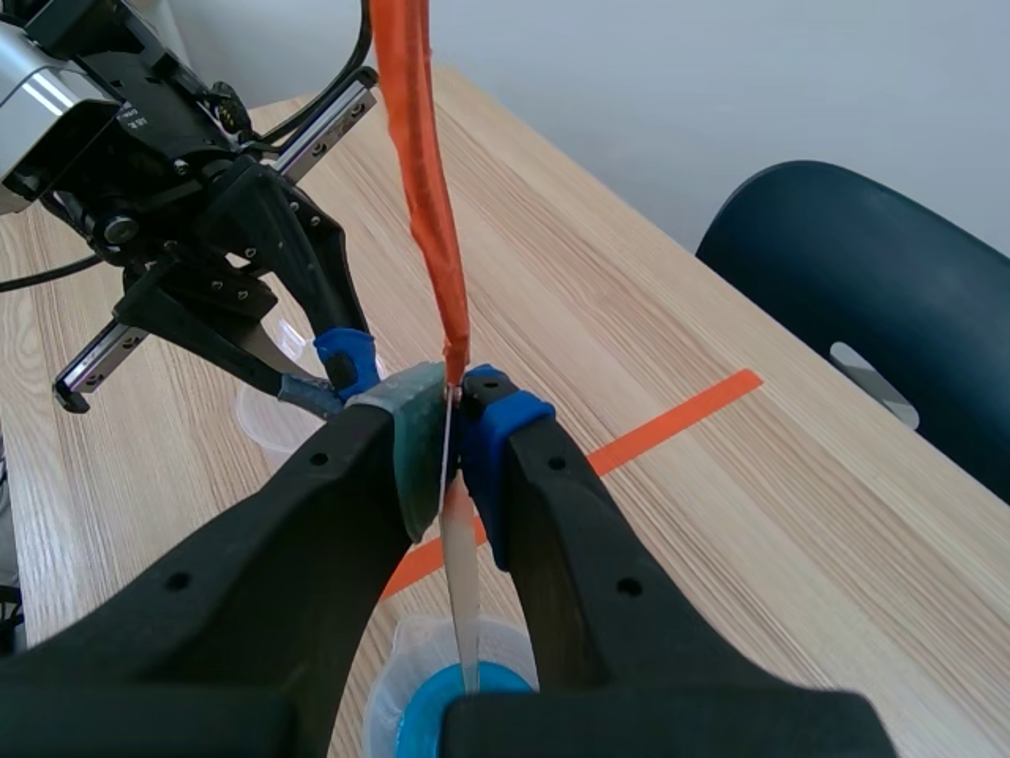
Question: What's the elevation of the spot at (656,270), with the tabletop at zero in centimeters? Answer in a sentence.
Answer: Its height is 0.0 centimeters.

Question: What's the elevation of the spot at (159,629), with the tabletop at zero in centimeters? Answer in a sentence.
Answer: It's 33.7 centimeters up.

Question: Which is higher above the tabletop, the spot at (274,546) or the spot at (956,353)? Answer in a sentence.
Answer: The spot at (274,546) is higher.

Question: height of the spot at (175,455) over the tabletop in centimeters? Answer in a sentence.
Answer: Its height is 0.0 centimeters.

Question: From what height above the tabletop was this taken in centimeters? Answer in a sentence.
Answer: The camera is at 39.6 centimeters.

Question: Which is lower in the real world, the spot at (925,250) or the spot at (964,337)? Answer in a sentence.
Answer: It's the spot at (964,337).

